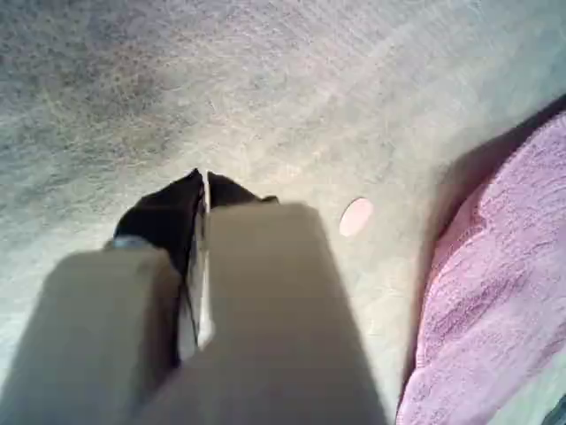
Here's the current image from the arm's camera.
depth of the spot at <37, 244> 7.8 cm
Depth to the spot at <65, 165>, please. 7.3 cm
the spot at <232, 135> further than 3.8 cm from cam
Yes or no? Yes
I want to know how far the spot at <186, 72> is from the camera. 7.7 cm
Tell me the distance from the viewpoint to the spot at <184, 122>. 8.1 cm
